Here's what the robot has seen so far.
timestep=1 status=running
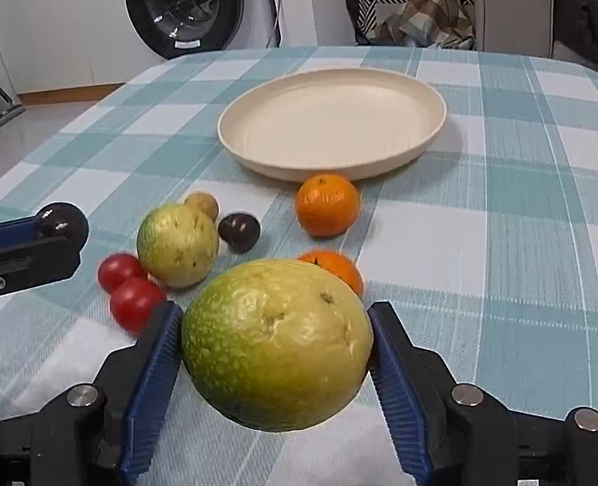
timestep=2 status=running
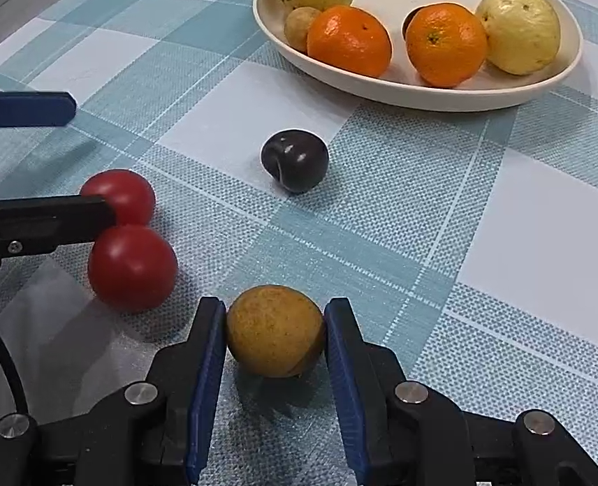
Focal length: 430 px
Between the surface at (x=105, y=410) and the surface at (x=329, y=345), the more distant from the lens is the surface at (x=329, y=345).
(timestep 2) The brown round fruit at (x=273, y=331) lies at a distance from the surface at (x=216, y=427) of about 2.0 inches.
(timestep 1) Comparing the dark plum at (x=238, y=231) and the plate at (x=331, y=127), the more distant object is the plate.
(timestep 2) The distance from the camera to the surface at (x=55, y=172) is 8.0 inches.
